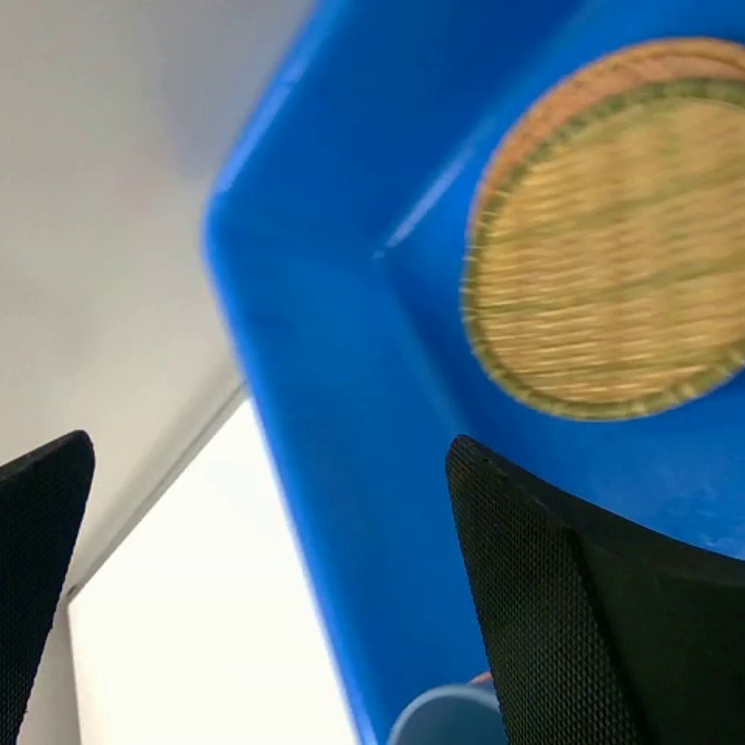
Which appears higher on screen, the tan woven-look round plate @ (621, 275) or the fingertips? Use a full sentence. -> In the frame, the tan woven-look round plate @ (621, 275) appears higher than the fingertips.
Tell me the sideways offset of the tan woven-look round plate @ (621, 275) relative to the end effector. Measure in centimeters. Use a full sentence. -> The off-center distance of the tan woven-look round plate @ (621, 275) from the gripper centerline is 17.2cm to the right.
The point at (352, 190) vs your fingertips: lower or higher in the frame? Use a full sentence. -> The point at (352, 190) is higher in the frame.
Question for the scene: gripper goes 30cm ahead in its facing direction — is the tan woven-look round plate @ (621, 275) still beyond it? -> nope
